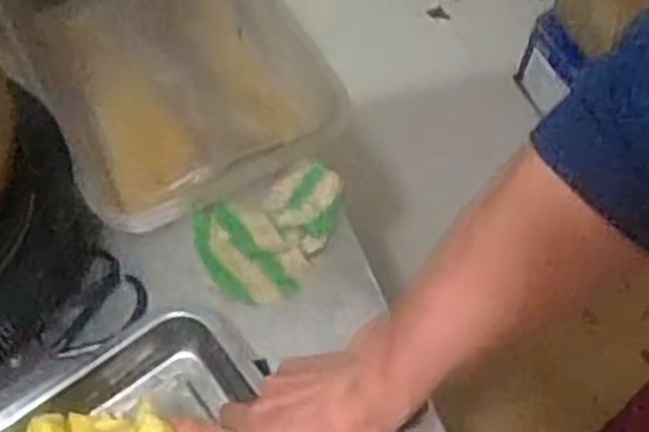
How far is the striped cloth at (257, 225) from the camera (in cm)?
83.7
